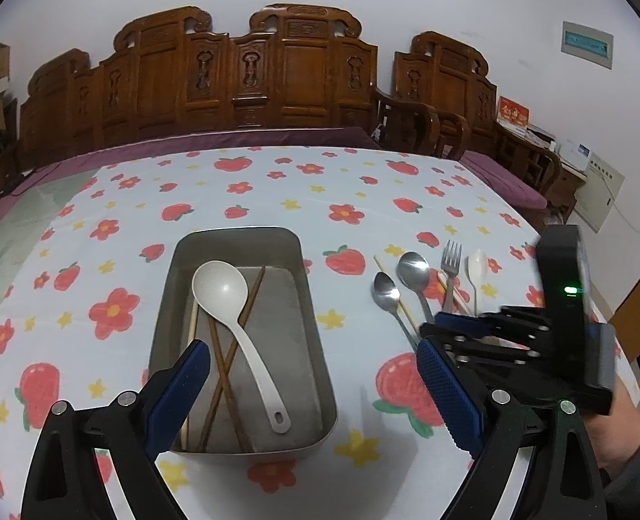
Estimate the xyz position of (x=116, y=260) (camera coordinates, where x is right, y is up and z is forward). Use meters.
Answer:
(-0.270, 0.001, 0.289)

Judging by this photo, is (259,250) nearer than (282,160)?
Yes

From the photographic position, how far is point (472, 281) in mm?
325

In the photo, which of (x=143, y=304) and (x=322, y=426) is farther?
(x=143, y=304)

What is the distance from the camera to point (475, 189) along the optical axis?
577 millimetres

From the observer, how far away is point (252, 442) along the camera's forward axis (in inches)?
6.58

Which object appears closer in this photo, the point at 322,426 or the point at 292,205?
the point at 322,426

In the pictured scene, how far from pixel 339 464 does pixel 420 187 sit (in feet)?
1.676

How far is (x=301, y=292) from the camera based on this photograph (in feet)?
0.847

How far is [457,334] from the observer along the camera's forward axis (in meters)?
0.200

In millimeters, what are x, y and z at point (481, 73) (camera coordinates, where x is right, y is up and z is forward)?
(951, 1096, 1114)

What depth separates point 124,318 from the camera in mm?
230

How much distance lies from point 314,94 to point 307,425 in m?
1.288

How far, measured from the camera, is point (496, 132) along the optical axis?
4.137ft

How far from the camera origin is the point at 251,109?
3.562ft

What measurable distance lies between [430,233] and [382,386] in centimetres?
26.6

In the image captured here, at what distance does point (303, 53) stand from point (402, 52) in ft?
1.721
